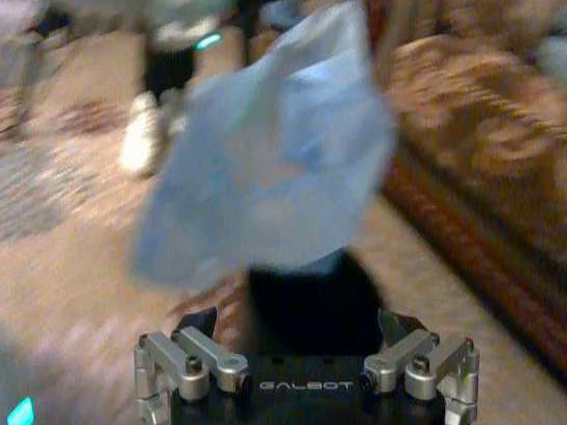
Does the camera see the spot at x=123, y=231 at a greater distance than the spot at x=230, y=310? Reply YES or NO. YES
I wonder if the spot at x=45, y=420 is further away from the camera than the spot at x=175, y=69. Reply YES or NO. NO
Tell me the distance between the camera and the spot at x=128, y=285. Tell me briefly. The spot at x=128, y=285 is at a depth of 0.733 m.
What is the direct line distance between the spot at x=123, y=231 and the spot at x=45, y=420? Answer in a sentence. A string stretched from the spot at x=123, y=231 to the spot at x=45, y=420 would measure 0.366 m.
